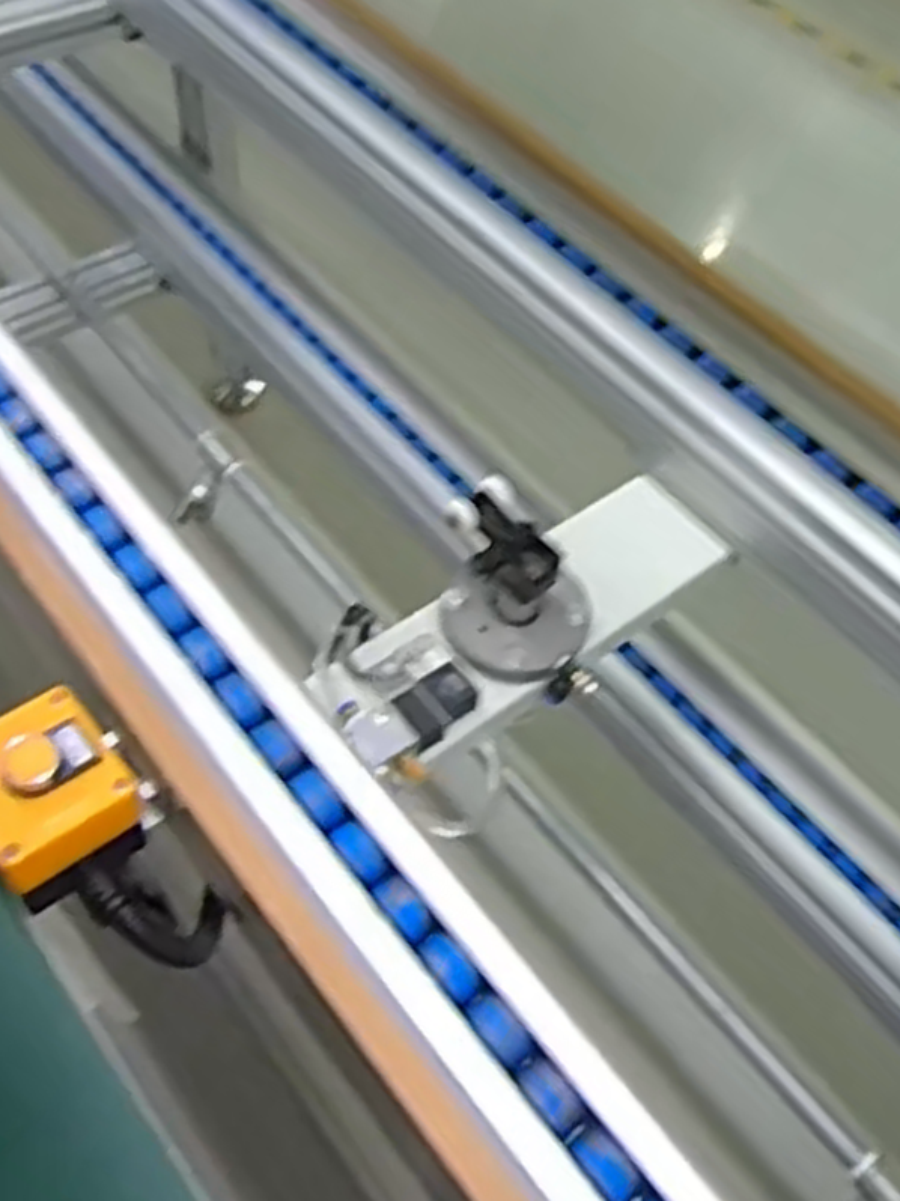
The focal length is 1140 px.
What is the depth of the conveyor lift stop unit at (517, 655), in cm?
77.4
